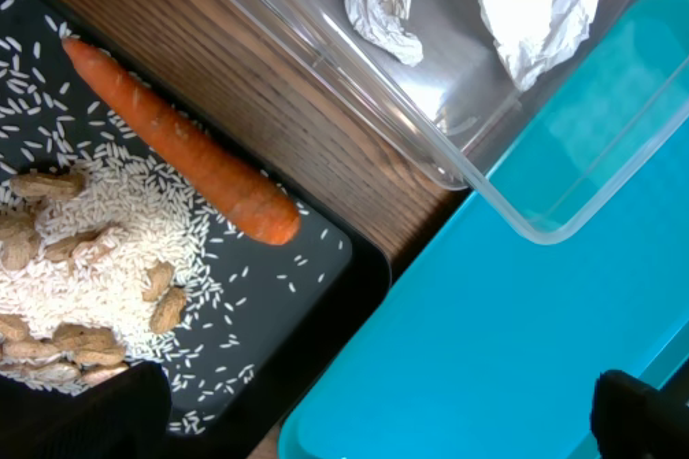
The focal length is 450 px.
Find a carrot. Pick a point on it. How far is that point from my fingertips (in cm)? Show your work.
Where the fingertips would meet: at (378, 386), depth ≈ 9.5 cm
Carrot: at (236, 188), depth ≈ 21.3 cm
Forward = object depth - fingertip depth = 21.3 - 9.5 = 11.8 cm
Right of the fingertips ≈ -6.9 cm
Down from the fingertips ≈ -5.3 cm
Total distance = √(forward² + right² + down²) = √(11.8² + (-6.9)² + (-5.3)²) = 14.7 cm
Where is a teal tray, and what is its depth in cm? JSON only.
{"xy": [452, 392], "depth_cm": 34.2}
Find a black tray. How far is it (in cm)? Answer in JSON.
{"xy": [211, 452], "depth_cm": 27.1}
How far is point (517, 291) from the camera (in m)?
0.328
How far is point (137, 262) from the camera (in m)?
0.226
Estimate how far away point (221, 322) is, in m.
0.258
